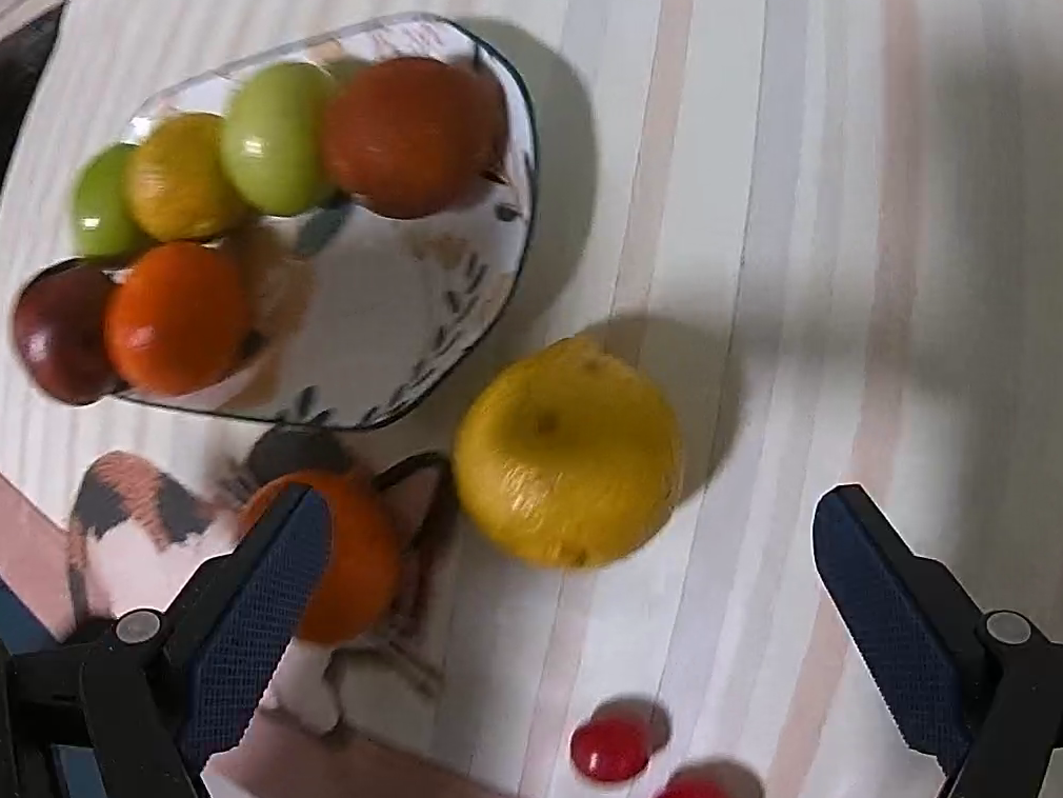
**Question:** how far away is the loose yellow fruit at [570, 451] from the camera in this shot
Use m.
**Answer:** 0.154 m

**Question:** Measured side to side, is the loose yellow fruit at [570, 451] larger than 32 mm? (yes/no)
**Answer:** Yes

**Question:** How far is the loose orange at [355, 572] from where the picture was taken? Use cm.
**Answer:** 19.2 cm

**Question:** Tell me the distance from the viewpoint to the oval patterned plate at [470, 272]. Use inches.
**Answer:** 8.7 in

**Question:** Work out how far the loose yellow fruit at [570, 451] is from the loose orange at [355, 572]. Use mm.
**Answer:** 94 mm

